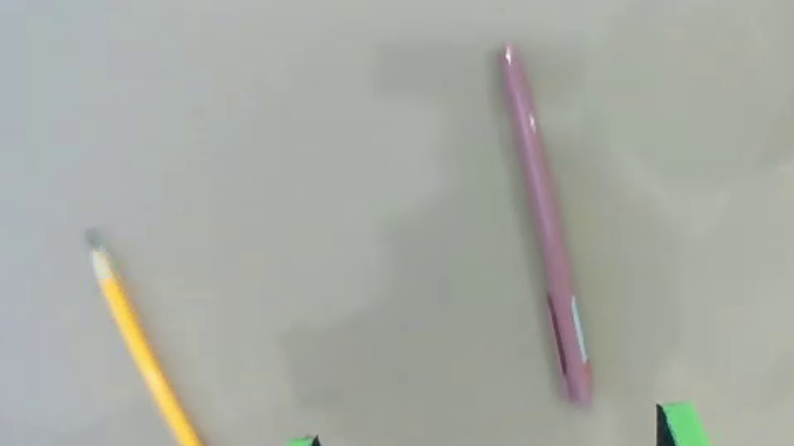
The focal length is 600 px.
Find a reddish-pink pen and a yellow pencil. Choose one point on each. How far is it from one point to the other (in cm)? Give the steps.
Reddish-pink pen: pixel (519, 95), depth: about 21.9 cm
Yellow pencil: pixel (110, 286), depth: about 22.6 cm
Gap in the image plane: about 18.9 cm
Depth gap = 22.6 - 21.9 = 0.7 cm
Straight-line distance = sqrt(gap in the image plane^2 + depth gap^2) = sqrt(18.9^2 + 0.7^2) = 18.9 cm
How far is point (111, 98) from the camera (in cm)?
21.8
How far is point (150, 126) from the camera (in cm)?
22.1
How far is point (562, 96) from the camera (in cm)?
22.2
